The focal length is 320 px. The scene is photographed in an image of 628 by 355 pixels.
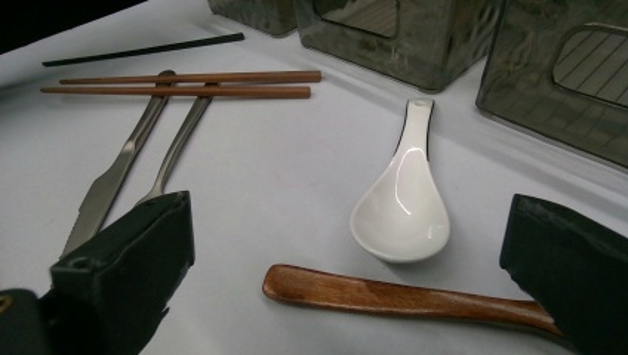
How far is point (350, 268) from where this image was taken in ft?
0.479

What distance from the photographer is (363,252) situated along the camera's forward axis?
15.0 cm

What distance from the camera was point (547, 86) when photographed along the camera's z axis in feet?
0.530

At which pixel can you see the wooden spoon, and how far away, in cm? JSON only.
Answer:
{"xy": [400, 295], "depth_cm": 12.9}

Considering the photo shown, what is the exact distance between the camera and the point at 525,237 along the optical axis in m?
0.075

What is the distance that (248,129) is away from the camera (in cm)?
22.9

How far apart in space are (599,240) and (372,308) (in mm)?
85

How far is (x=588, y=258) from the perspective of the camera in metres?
0.062

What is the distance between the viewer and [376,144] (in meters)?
0.197

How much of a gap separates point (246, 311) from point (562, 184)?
0.163 metres

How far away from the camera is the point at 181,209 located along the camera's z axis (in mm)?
80

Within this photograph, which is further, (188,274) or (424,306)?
(188,274)

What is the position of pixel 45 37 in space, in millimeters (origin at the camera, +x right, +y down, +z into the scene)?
(-386, -201, 460)

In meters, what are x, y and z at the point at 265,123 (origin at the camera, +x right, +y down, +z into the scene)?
(-0.034, -0.038, 0.230)

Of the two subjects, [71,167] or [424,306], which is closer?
[424,306]

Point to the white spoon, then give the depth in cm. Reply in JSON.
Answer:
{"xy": [403, 200], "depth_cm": 15.4}

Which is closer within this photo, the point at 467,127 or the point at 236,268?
the point at 236,268

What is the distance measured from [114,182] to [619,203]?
0.277 meters
